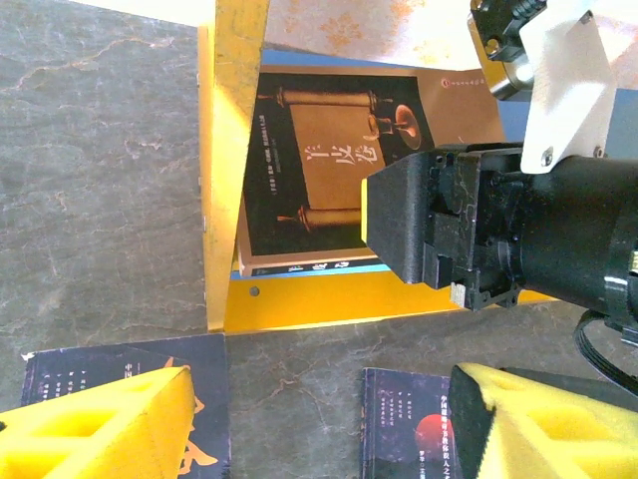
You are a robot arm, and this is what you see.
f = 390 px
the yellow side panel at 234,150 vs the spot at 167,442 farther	the yellow side panel at 234,150
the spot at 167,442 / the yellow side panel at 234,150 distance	9.1 cm
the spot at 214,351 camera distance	32.1 cm
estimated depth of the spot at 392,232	18.5 cm
